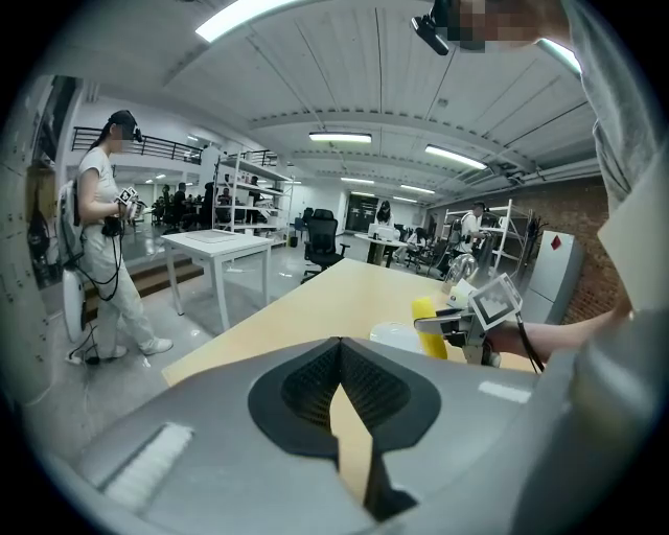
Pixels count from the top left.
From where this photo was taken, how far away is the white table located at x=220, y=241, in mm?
roughly 943 mm
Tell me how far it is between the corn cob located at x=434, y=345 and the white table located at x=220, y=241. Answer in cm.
roughly 125.3 cm
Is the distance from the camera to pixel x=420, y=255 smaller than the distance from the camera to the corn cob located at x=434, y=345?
no
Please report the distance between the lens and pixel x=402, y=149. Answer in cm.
roughly 304.2 cm
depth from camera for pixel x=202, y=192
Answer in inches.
roughly 228.1 in
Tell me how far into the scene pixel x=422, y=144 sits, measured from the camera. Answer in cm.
roughly 257.5 cm
